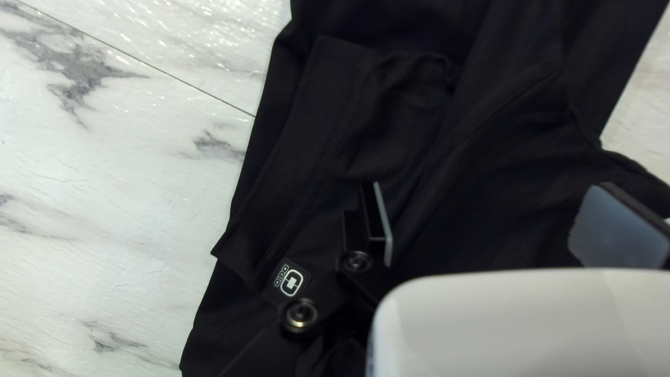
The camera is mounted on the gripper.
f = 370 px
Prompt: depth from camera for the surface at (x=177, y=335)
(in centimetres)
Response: 26.6 cm

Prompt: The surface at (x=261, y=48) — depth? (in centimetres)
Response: 21.4 cm

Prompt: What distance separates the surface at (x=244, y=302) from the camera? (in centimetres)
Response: 24.2 cm

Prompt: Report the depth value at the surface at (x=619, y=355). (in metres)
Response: 0.063 m

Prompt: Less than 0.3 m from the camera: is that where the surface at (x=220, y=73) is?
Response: Yes

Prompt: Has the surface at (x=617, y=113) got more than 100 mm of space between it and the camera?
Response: Yes

